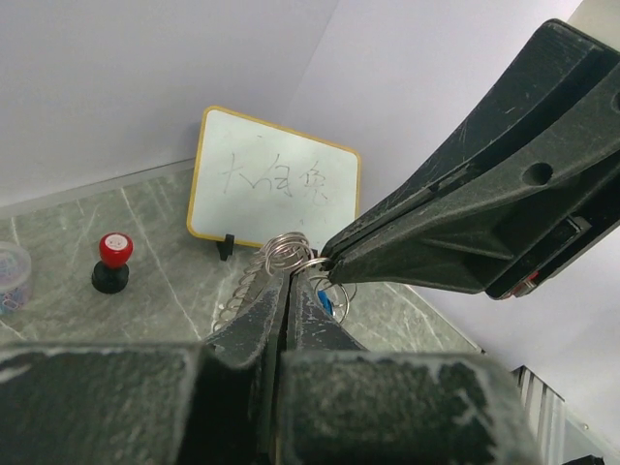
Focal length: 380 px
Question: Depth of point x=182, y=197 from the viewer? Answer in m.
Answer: Close to 0.635 m.

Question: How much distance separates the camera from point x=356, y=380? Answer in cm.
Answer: 3.3 cm.

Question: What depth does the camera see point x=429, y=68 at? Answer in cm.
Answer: Estimated at 64.7 cm.

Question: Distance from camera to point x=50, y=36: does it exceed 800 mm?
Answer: nope

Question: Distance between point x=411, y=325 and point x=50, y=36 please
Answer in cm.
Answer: 64.9 cm or so.

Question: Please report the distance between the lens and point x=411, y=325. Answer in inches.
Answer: About 26.5 in.

